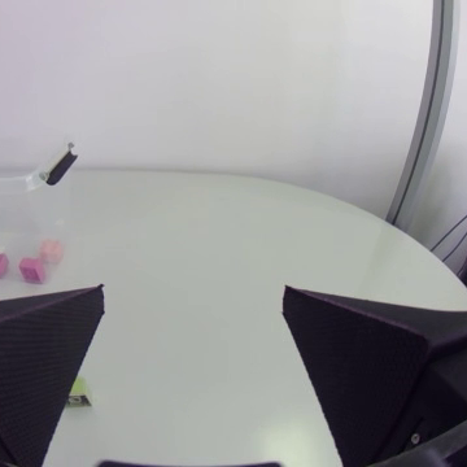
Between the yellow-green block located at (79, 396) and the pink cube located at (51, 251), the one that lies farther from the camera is the pink cube.
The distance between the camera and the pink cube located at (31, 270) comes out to 374 mm.
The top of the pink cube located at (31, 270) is 37 mm above the work surface.
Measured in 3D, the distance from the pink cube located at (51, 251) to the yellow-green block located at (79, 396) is 226 mm.
